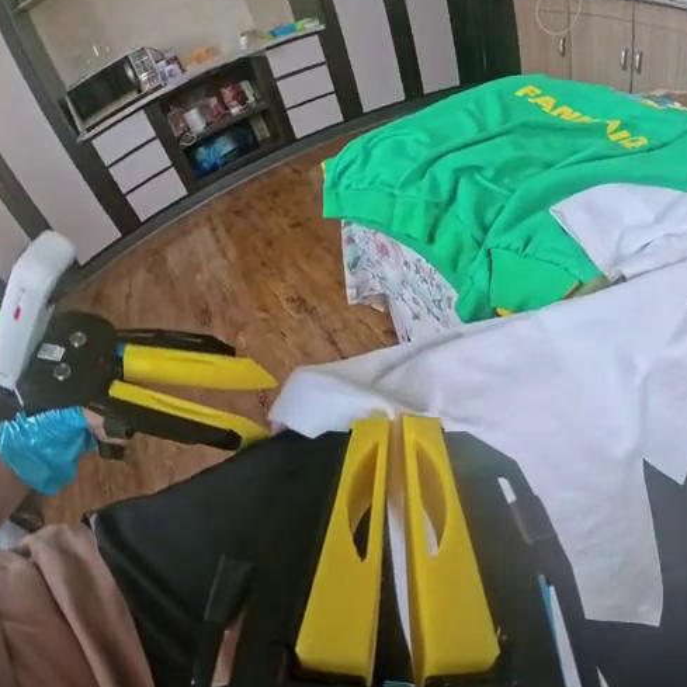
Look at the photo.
The shirt at pixel (675,375) or the point at (632,558), farther from camera?
A) the point at (632,558)
B) the shirt at pixel (675,375)
B

What's the range from the camera to the point at (256,224)?
A) 51.1 inches
B) 97.9 inches
C) 26.7 inches
B

Along the viewing direction, how far away is the point at (583,527)?
A) 4.7 inches
B) 17.3 inches
C) 9.0 inches
C

Kindly provide the distance between the point at (194,197) and the point at (632,558).
A) 275.8 inches
B) 95.5 inches
C) 193.7 inches
D) 136.0 inches
D

Distance from camera to the point at (264,357): does it exceed 100 inches?
A) Yes
B) No
B

Give me the direct distance from the shirt at pixel (675,375) to the point at (103,670).
A) 21.3 inches
B) 10.2 inches
A

I want to know how far the point at (103,670) is from the camera.
A) 6.2 inches
B) 3.7 inches
A

How much distance separates the camera from the point at (107,618)?
A) 7.6 inches
B) 15.9 inches
A

